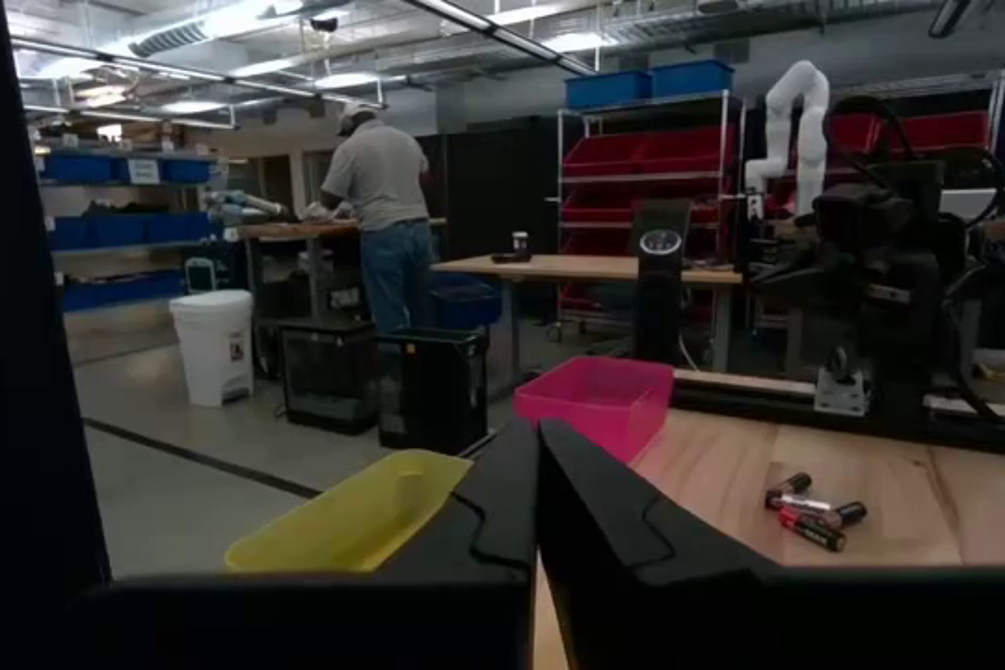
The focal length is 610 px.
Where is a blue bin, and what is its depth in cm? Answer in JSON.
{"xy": [695, 77], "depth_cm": 366.5}
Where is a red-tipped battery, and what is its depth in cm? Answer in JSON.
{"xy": [799, 522], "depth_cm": 47.3}
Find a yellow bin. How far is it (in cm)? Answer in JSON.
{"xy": [347, 529], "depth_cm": 42.7}
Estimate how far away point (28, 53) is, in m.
4.870
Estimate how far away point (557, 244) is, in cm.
441.5
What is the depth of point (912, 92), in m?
3.625
